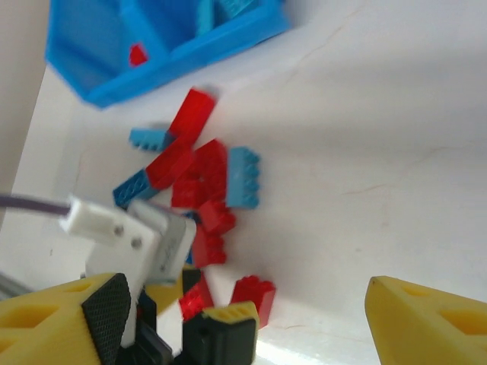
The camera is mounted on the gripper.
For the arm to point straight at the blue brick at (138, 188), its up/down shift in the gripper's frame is 109 millimetres down.
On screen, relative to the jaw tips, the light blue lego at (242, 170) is higher.
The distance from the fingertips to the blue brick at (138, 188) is 325 millimetres.
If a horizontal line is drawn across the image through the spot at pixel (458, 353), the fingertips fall above it.
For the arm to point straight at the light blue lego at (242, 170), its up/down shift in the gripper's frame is 56 millimetres down.
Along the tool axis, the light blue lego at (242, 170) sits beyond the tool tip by 213 millimetres.
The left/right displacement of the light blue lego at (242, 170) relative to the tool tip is 3 millimetres to the left.
